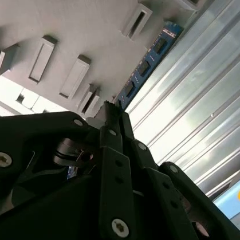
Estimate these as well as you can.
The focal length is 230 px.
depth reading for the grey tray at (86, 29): 26 cm
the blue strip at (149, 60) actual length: 6 cm
